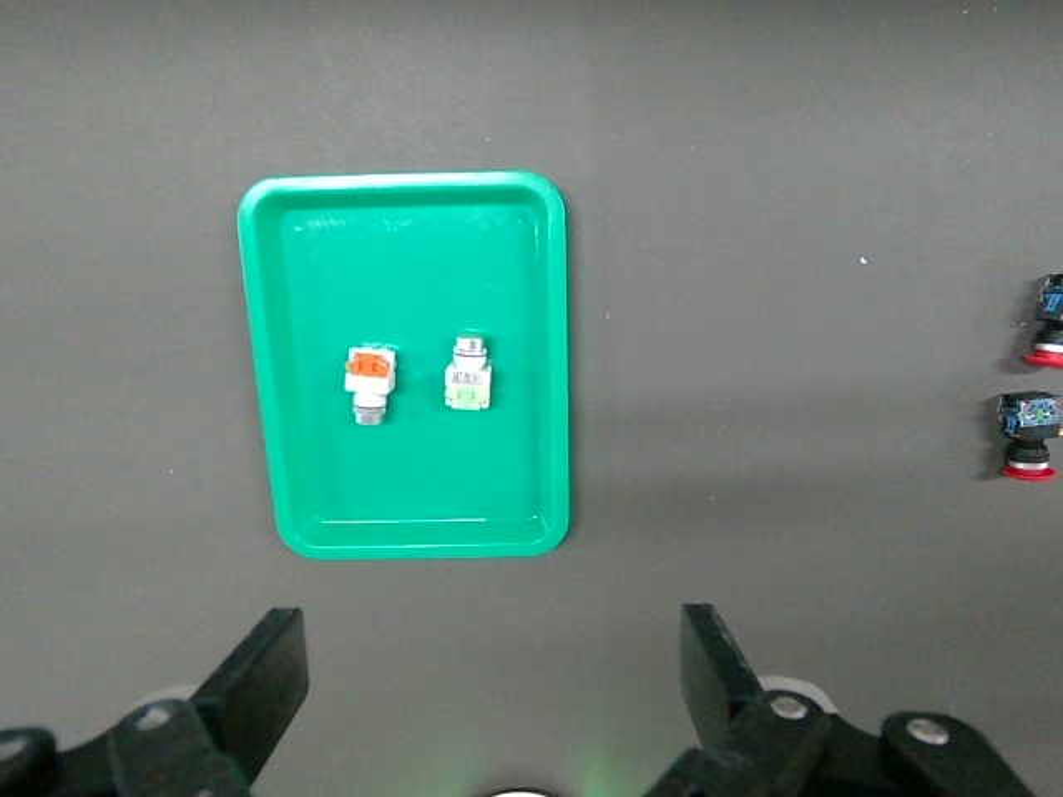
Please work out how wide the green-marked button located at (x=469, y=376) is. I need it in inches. 1.5
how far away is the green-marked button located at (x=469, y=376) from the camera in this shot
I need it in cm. 54.2
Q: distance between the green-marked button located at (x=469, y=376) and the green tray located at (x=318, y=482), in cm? 18.2
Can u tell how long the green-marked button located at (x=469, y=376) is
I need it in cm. 6.2
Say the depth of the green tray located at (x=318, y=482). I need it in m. 0.594
